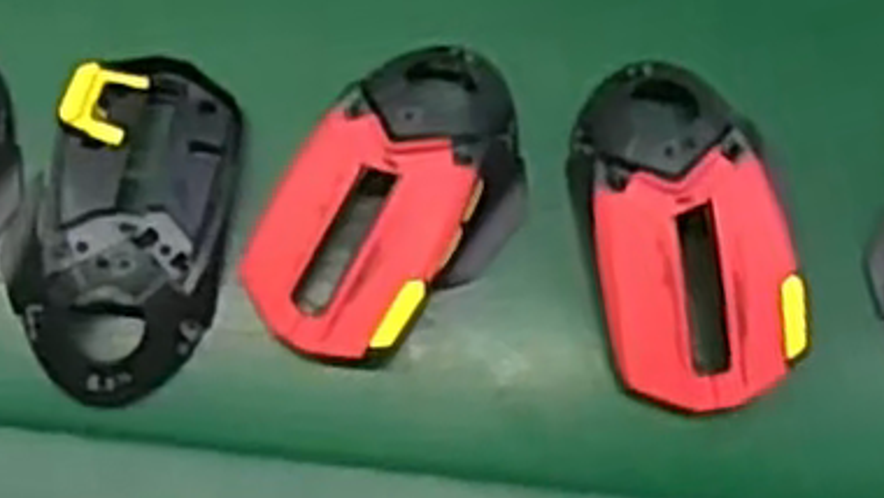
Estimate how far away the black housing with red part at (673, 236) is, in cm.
53.8
